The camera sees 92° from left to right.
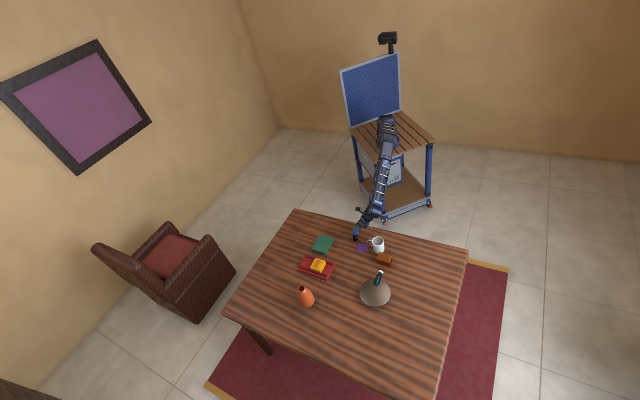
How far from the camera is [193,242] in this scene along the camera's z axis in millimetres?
2809

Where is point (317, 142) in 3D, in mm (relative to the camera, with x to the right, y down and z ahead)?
(-36, -833, 4512)

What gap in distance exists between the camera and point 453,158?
3.660 meters

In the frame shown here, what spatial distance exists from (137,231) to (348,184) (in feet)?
7.705

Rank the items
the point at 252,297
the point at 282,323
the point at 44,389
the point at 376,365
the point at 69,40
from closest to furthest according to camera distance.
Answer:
the point at 376,365
the point at 282,323
the point at 252,297
the point at 69,40
the point at 44,389

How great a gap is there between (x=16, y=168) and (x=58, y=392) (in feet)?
6.237

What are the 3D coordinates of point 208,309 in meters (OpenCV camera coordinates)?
(-1.028, 1.010, 2.872)

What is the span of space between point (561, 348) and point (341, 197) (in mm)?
2282

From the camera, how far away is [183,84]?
3380 millimetres

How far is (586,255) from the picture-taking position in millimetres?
2517

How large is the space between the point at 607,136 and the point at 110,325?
5.131m

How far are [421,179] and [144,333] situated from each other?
3.201 metres

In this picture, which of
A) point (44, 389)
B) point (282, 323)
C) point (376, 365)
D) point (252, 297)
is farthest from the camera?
point (44, 389)

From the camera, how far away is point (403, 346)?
62.83 inches

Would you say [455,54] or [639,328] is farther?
[455,54]

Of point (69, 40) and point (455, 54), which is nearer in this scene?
point (69, 40)

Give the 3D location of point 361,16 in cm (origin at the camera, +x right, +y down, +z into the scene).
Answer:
(43.4, -191.7, 325.4)

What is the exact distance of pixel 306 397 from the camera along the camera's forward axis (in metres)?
2.208

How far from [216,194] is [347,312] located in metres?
2.849

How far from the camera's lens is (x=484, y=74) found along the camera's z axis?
10.187ft

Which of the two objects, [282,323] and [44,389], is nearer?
[282,323]

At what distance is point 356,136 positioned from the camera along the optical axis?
2.918 meters

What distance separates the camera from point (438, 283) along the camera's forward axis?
1794mm
